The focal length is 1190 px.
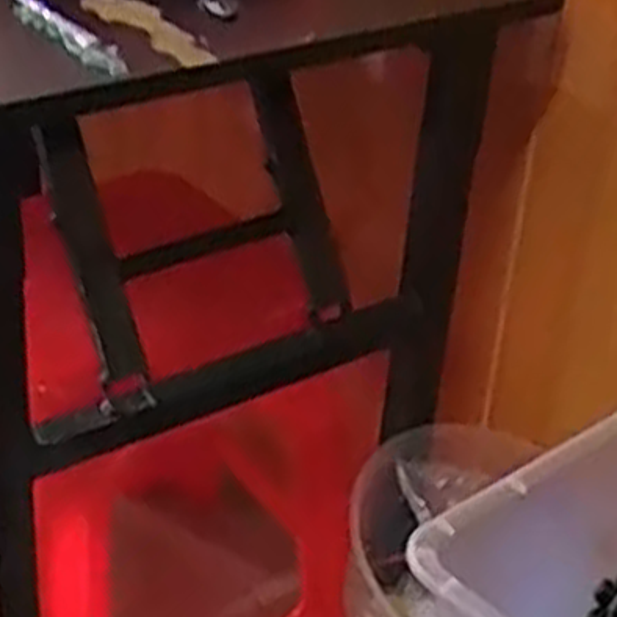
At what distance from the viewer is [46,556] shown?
35.28 inches

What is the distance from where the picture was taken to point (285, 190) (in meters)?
0.834

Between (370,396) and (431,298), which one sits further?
(370,396)

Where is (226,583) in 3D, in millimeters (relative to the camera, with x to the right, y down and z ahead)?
(-93, 309, 1348)

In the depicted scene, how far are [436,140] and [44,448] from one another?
34.2 cm

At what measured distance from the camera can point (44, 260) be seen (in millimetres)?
795

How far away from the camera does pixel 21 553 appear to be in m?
0.791

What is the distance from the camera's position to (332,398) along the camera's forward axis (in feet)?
3.343

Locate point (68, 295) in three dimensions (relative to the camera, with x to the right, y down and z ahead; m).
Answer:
(-0.170, -0.009, 0.832)

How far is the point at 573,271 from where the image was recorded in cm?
93.6

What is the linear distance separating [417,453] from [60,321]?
0.307 m

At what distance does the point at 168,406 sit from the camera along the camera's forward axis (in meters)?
0.796

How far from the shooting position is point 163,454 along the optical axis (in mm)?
1434

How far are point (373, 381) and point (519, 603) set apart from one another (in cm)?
46.2

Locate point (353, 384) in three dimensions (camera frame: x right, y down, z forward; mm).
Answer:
(37, 64, 1008)

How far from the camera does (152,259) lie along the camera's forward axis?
0.774m

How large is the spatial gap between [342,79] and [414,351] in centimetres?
25.6

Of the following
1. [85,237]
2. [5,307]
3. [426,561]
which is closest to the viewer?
[426,561]

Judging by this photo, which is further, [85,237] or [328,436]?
[328,436]

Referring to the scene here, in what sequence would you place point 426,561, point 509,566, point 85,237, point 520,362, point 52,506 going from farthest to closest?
point 520,362 > point 52,506 > point 85,237 > point 509,566 > point 426,561

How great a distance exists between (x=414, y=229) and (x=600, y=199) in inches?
5.49

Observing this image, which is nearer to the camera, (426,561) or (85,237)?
(426,561)

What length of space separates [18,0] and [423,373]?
0.434m
